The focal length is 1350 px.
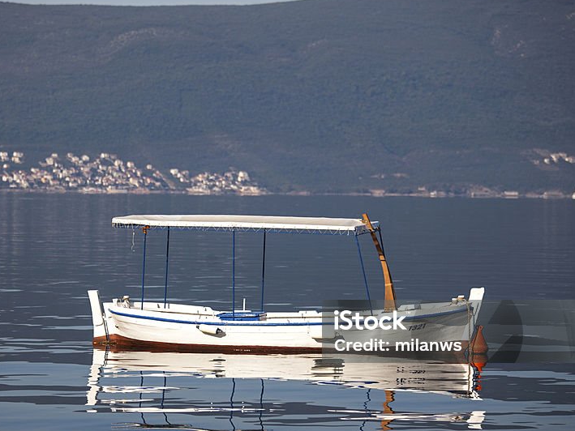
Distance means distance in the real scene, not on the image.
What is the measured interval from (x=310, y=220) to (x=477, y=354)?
7.80 meters

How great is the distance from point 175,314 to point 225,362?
336 cm

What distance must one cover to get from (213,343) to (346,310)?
4724 millimetres

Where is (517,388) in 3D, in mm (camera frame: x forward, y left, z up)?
(40081, -6797, -5132)

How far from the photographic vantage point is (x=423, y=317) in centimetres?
4541

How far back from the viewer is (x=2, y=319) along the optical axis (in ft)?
191

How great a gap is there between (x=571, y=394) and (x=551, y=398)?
3.96ft

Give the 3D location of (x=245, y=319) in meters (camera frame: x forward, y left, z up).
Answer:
(47.23, 1.48, -3.66)

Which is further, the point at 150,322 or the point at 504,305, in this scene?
the point at 504,305

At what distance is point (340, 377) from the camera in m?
41.2

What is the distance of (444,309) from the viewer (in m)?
45.8

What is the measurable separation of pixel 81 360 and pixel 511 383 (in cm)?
1454

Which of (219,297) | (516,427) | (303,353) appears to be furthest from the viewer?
(219,297)

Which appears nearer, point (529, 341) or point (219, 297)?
point (529, 341)

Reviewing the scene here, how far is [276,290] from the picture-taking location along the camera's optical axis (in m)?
76.1

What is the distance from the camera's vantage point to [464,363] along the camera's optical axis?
4528cm

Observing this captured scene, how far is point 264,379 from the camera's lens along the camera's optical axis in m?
41.0

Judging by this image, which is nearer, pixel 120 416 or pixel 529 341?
pixel 120 416

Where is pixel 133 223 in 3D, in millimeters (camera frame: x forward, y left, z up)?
(48994, 5622, -280)

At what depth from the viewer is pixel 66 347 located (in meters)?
48.9

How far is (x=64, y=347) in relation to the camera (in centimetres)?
4914

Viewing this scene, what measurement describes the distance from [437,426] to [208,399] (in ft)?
23.0

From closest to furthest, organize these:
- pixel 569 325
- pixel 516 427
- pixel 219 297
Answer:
pixel 516 427
pixel 569 325
pixel 219 297
